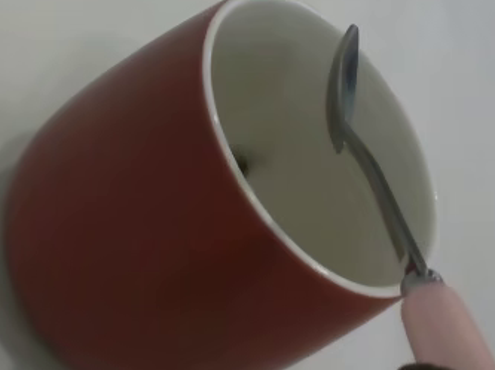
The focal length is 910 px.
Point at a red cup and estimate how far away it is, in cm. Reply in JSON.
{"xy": [176, 275], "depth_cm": 20.5}
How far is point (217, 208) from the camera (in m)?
0.192
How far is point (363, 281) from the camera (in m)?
0.239
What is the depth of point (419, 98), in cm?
45.6
